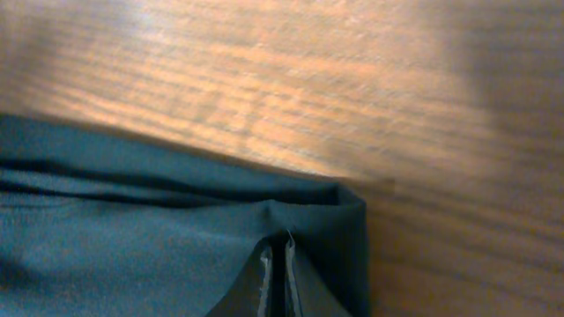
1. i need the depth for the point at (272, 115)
approximately 11 cm
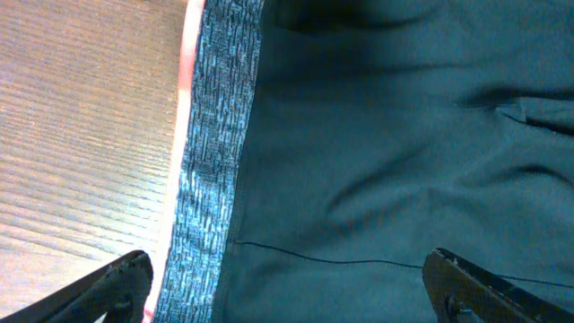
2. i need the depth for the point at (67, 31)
approximately 18 cm
